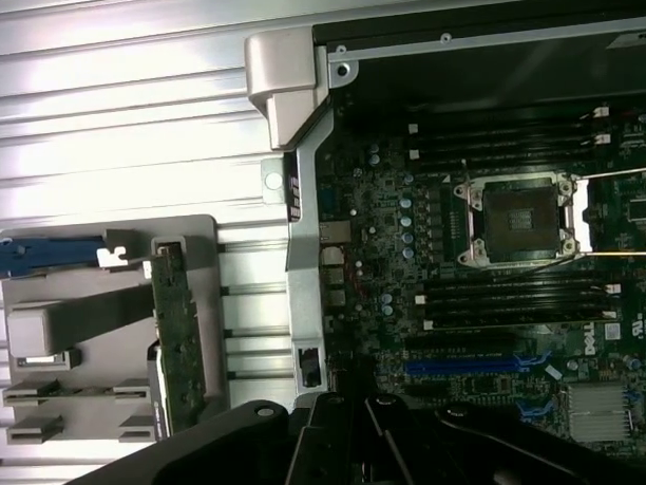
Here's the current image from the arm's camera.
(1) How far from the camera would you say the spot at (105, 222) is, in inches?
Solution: 15.5 inches
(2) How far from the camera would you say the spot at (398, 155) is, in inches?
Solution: 13.5 inches
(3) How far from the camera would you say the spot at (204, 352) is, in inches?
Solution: 15.0 inches
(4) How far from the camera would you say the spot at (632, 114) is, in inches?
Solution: 12.7 inches
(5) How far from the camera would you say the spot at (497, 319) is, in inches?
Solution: 13.2 inches
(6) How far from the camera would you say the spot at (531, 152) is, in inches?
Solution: 13.0 inches
